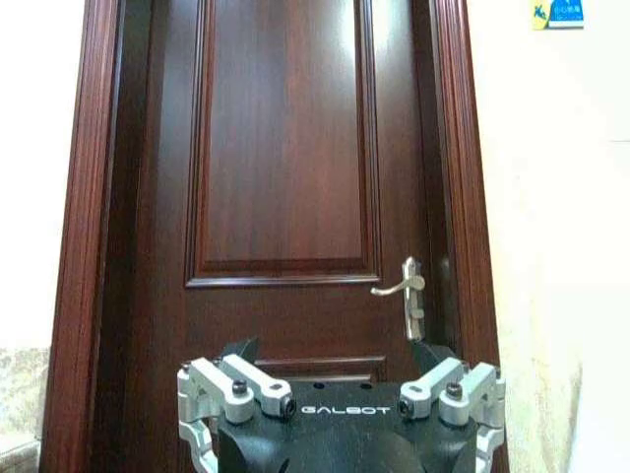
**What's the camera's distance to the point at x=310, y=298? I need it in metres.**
0.689 m

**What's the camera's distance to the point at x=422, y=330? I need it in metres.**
0.673 m

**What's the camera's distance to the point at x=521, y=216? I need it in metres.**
0.597 m

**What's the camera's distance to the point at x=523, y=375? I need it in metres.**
0.569 m

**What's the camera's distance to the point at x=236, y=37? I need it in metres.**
0.792 m

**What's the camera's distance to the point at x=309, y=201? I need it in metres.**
0.723 m

